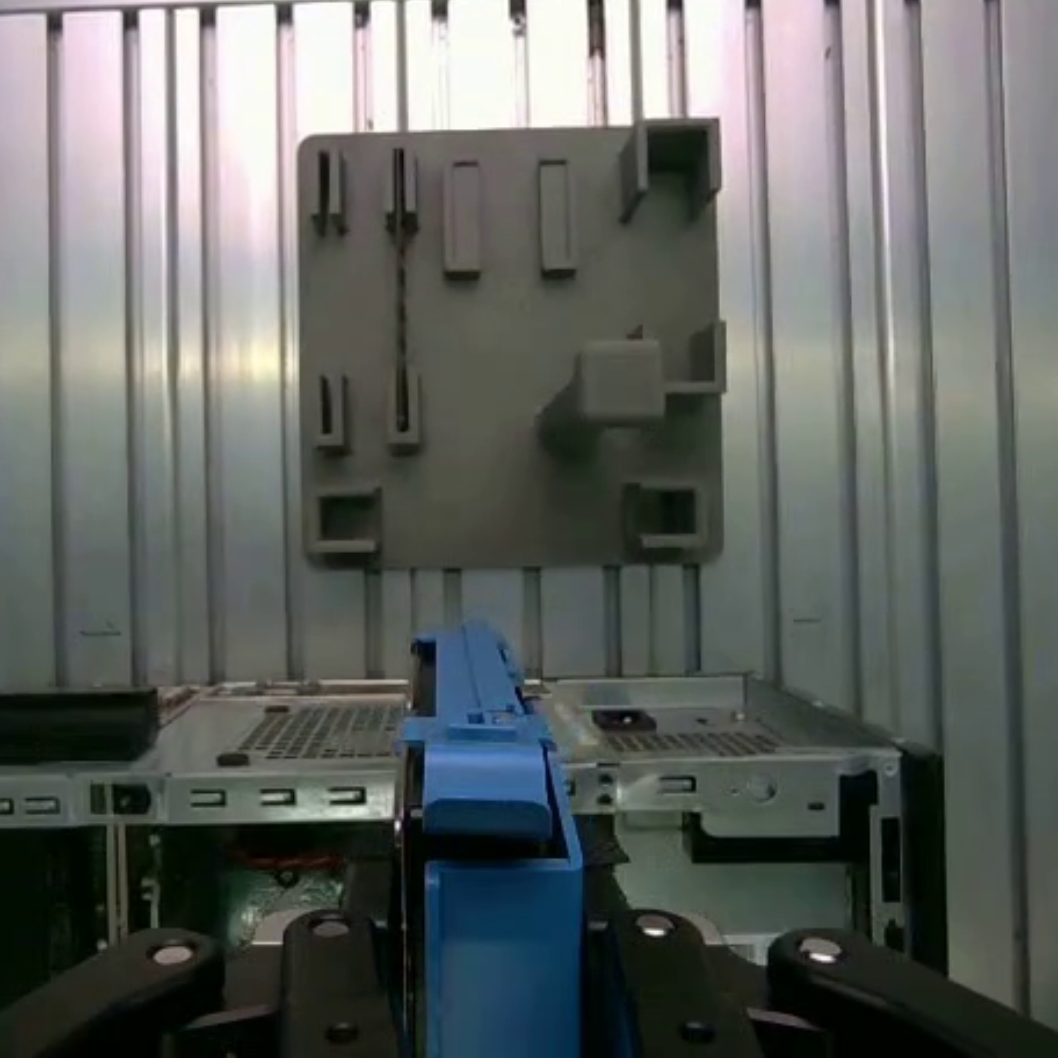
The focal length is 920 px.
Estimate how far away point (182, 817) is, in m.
0.291
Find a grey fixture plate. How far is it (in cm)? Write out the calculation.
Position in the image: (558, 258)
Opposite edges: (505, 131), (518, 564)
Span in the image = √((518 − 505)² + (564 − 131)²) = 433 px
Real span ≈ 21.5 cm
Depth = focal length × real span ÷ span in the image = 920 × 21.5 ÷ 433 = 45.7 cm
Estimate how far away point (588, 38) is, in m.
0.467
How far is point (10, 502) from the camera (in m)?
0.468
